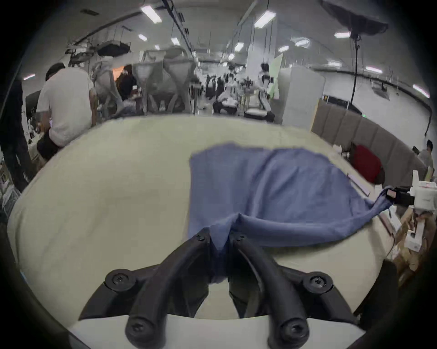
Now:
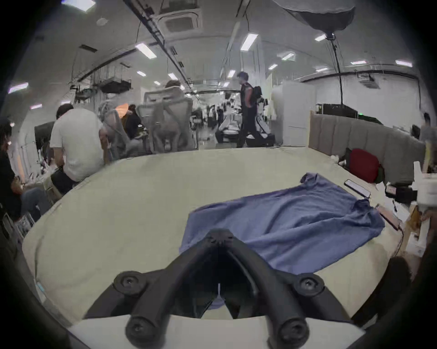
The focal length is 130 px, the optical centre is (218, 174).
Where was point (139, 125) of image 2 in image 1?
[134, 86]
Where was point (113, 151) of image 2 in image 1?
[103, 112]
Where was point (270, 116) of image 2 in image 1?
[272, 95]
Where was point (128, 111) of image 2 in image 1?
[124, 71]
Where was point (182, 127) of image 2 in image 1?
[181, 89]
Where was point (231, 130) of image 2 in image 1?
[230, 102]
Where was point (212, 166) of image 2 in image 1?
[211, 131]
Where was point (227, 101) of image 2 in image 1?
[230, 73]
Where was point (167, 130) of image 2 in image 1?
[164, 91]
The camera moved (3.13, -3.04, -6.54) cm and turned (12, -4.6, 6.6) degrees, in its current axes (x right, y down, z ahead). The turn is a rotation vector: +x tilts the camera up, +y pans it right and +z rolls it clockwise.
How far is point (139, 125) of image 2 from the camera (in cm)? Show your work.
In image 1: (134, 86)
Lens distortion: too large to triangulate
Estimated depth ≈ 144.6 cm
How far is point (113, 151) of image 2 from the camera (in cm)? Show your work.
In image 1: (103, 112)
Lens distortion: too large to triangulate
Estimated depth ≈ 119.8 cm
